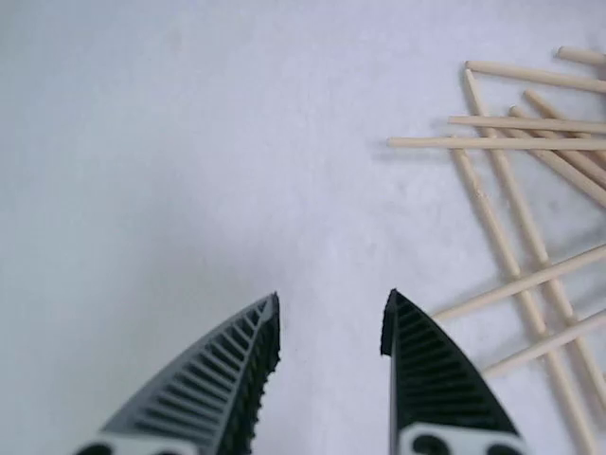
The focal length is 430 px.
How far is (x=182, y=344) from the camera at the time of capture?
247 mm

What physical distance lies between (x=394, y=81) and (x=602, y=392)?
0.18m

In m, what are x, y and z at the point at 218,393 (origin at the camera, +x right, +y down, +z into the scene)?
(-0.018, 0.034, 0.089)

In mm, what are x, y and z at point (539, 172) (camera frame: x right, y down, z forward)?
(117, -28, 214)

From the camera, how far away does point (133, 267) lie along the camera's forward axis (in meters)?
0.27

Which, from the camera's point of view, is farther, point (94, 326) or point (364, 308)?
point (94, 326)

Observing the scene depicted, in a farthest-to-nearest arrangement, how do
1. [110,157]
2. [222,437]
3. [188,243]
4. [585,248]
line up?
[110,157] > [188,243] > [585,248] > [222,437]

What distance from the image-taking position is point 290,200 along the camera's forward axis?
0.821 feet

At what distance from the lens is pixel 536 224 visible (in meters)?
0.21

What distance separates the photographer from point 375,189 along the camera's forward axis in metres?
0.24

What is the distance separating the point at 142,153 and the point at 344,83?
14.3 cm

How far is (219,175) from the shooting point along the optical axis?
0.883ft

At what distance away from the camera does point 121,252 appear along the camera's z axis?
0.28 metres

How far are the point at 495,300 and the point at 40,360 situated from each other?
273 millimetres

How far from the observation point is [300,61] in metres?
0.27

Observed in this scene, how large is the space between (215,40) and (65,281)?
19.2 cm

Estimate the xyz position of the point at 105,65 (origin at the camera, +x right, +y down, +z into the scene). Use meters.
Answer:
(-0.150, -0.123, 0.325)

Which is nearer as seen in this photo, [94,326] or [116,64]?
[94,326]

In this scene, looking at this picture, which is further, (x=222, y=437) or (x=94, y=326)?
(x=94, y=326)

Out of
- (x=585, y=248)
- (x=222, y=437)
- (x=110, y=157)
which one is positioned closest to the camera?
(x=222, y=437)

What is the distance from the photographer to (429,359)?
9.9cm

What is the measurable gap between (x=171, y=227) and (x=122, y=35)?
167mm

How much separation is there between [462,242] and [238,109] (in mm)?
161
